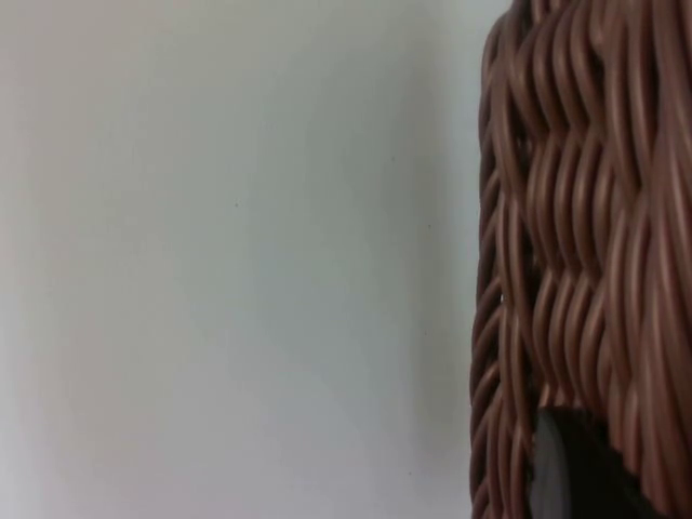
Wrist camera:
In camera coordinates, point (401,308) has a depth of 35.9 cm.
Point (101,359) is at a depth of 28.7 cm.
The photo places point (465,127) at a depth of 38.4 cm.
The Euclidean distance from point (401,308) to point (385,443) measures 7.2 cm.
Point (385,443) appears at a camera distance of 35.1 cm.
